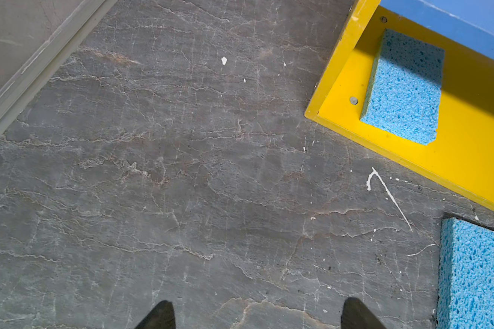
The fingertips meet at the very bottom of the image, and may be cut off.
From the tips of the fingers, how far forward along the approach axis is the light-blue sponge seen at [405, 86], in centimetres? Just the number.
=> 22.2
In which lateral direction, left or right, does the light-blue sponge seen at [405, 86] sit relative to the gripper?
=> right
